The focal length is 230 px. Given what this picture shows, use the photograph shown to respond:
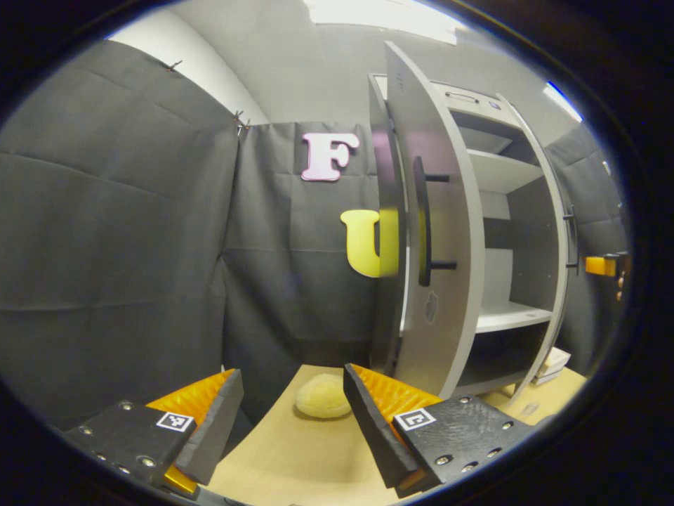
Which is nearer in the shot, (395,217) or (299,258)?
(395,217)

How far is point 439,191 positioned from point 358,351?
3.048 ft

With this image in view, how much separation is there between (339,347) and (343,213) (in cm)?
70.4

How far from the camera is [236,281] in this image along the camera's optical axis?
941 mm

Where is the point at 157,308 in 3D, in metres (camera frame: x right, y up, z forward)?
(-0.606, -0.224, 0.568)

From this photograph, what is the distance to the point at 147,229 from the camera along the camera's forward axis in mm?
549

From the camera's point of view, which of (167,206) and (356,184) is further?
(356,184)

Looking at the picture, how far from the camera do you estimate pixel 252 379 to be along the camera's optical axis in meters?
0.929

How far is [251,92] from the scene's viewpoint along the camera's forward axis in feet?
7.092

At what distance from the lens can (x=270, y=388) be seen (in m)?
0.944

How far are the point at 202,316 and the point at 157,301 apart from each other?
242 millimetres

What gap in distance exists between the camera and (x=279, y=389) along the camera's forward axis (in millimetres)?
950

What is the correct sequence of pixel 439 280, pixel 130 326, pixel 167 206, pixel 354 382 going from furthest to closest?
pixel 167 206, pixel 130 326, pixel 439 280, pixel 354 382

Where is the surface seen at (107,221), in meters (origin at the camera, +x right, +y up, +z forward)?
(-0.648, 0.114, 0.382)

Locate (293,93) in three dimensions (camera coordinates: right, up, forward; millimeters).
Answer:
(-440, 2470, 2299)

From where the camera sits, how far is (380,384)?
117 mm

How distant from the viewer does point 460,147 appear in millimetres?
191

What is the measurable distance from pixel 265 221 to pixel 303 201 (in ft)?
0.696

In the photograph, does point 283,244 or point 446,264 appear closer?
point 446,264

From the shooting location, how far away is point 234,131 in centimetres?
108.3

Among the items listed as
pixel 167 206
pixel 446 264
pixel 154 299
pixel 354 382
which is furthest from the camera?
pixel 167 206

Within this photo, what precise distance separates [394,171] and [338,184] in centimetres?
62.8

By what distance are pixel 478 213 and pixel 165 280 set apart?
87.3cm
